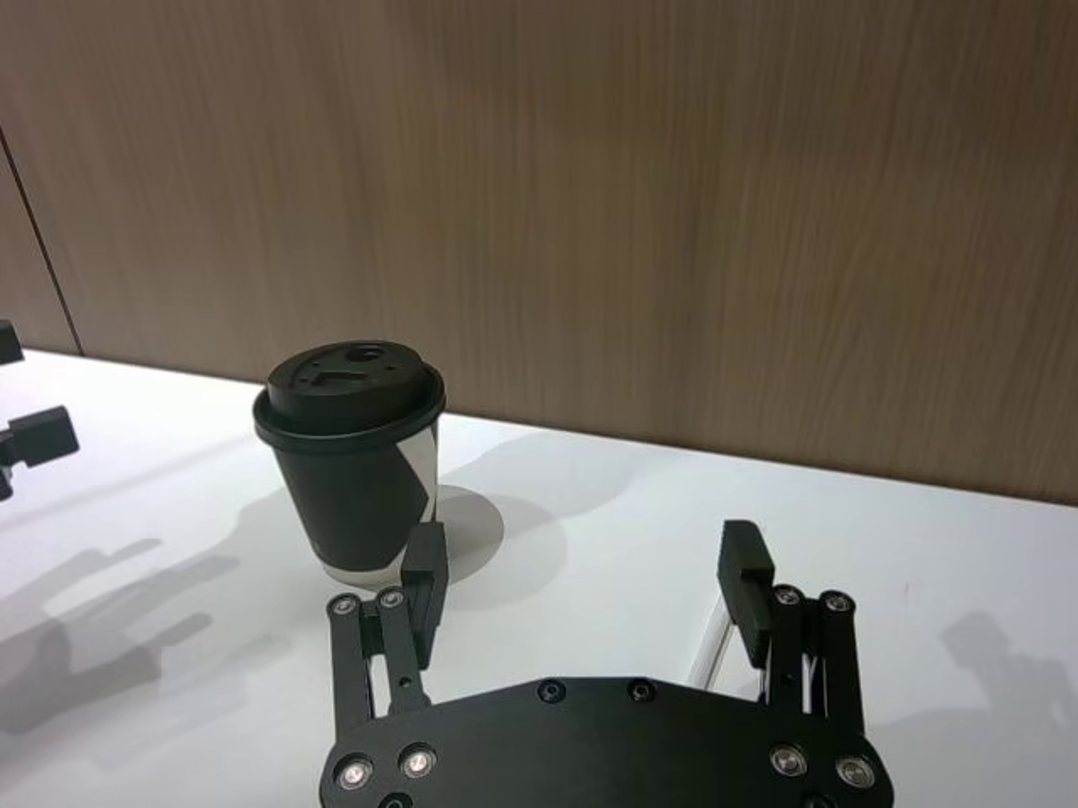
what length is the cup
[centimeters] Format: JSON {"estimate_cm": 11.9}
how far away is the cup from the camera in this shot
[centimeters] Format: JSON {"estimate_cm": 28.6}
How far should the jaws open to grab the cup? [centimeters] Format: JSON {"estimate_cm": 7.3}
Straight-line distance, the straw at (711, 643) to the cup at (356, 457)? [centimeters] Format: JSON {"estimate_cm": 17.8}
